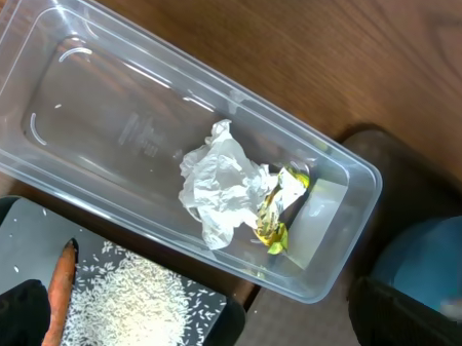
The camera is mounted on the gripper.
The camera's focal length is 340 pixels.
1. Which way to the carrot @ x=61, y=286 from the tool tip, left or right?
A. left
B. right
A.
